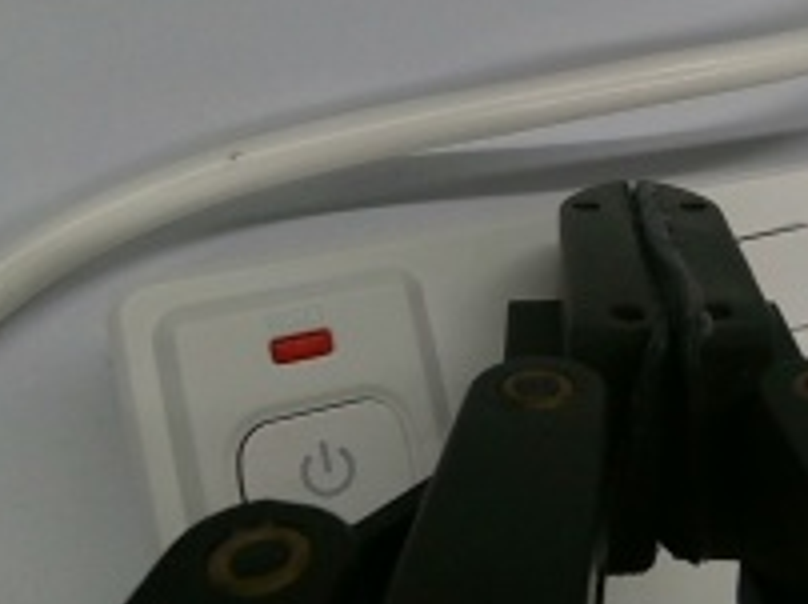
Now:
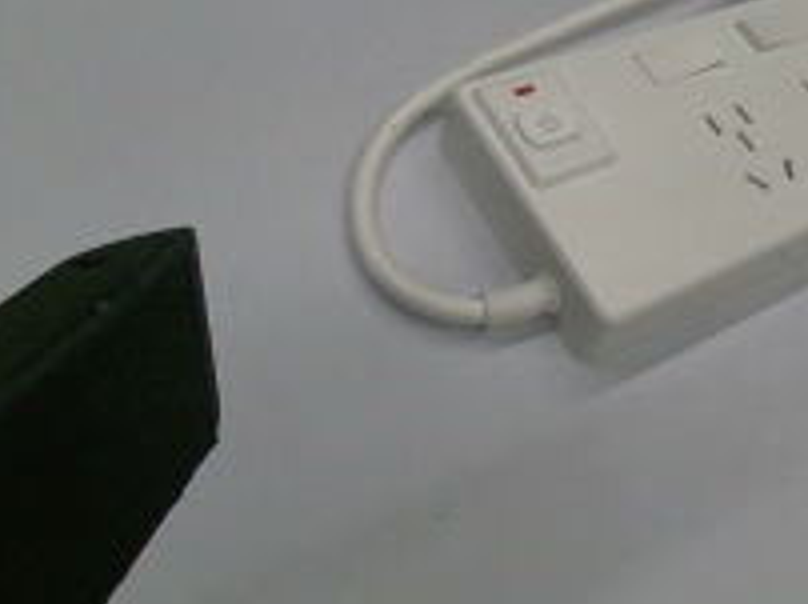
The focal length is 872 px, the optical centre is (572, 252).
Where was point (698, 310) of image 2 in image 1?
out of view
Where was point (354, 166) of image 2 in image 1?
out of view
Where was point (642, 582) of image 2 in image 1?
out of view
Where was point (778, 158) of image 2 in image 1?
out of view
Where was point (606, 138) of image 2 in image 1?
hidden
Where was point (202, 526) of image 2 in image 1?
out of view
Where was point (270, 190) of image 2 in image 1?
out of view
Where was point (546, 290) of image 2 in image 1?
out of view
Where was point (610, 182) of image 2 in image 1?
out of view
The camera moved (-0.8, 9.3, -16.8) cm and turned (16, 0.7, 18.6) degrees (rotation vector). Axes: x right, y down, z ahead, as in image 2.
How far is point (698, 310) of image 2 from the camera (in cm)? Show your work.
In image 1: out of view, so can't triangulate
Depth by eye ≈ 25.6 cm
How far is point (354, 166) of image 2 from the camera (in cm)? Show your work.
In image 1: out of view, so can't triangulate
Depth by eye ≈ 25.9 cm
